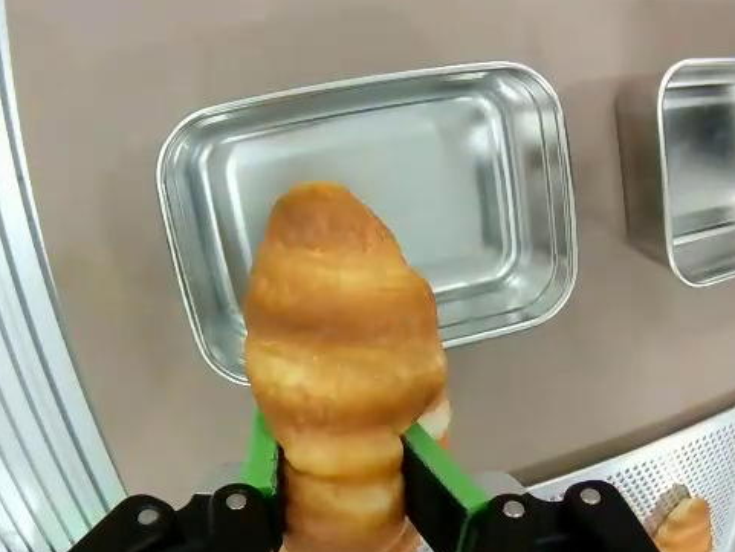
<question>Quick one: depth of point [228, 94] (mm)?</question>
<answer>Approximately 268 millimeters.</answer>
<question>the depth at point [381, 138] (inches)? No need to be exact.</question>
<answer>The camera is 11 inches from point [381, 138].</answer>
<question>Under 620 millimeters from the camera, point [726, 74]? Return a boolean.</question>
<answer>true</answer>
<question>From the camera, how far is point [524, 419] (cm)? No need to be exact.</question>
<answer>35 centimeters.</answer>
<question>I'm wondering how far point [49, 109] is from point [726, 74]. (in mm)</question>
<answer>Roughly 406 millimeters.</answer>
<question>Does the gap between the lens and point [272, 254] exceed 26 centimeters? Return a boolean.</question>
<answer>false</answer>
